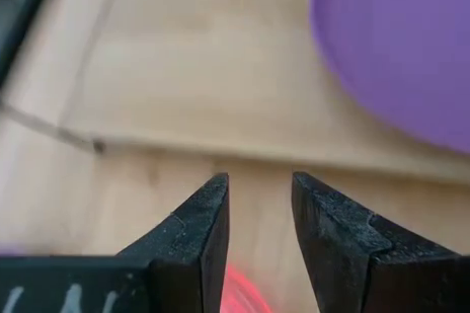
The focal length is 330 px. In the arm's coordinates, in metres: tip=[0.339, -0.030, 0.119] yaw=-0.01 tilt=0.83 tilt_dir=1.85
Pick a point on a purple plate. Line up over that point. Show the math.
Purple plate: at (432, 15)
Where the gripper would land: (296, 230)
Gap right in the picture ≈ 0.096 m
Gap up in the picture ≈ 0.122 m
Picture right, in the arm's axes = (cos(yaw), sin(yaw)) = (cos(-0.01), sin(-0.01)) = (1.000, -0.010)
Picture up, in the arm's axes = (-sin(yaw), cos(yaw)) = (0.010, 1.000)
Move = gap right × picture right + gap up × picture up = 0.096 × (1.000, -0.010) + 0.122 × (0.010, 1.000) = (0.097, 0.121) m
Target = tip + move = (0.339, -0.030) + (0.097, 0.121) = (0.436, 0.091) m
Length of the move = √(0.097² + 0.121²) = 0.155 m
Lined up before the move (within 0.02 m)? 0.155 ≥ 0.02, so no
